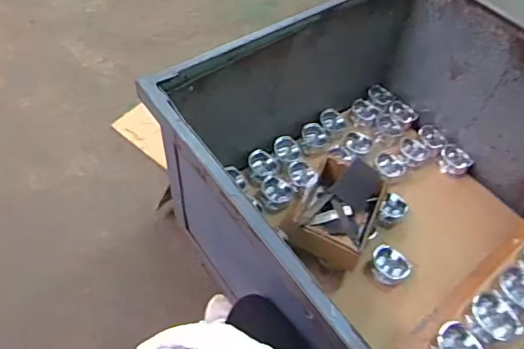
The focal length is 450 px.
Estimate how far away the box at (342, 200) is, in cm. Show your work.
Edges: (363, 160), (310, 255)
Actual size: about 24.0 cm
Size in pixels = sqrt((363 - 310)^2 + (255 - 160)^2) = 109 px
Depth = focal length * actual size / size in pixels = 450 * 24.0 / 109 = 99.1 cm
